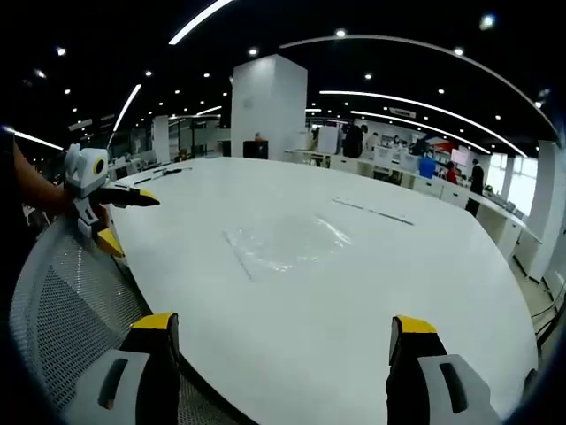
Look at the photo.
Depth-wise, of the spot at column 187, row 291 and the spot at column 200, row 123, the nearer is the spot at column 187, row 291.
From the look of it, the spot at column 336, row 360 is 14.7 cm from the camera.
The spot at column 401, row 233 has a depth from the camera of 37.3 cm.
The distance from the camera to the spot at column 438, row 251 comes out to 30.5 cm.
The distance of the spot at column 382, row 94 from the spot at column 273, row 243 is about 460.9 cm.
Comparing the spot at column 273, row 243 with the spot at column 382, row 94, the object at greater depth is the spot at column 382, row 94.
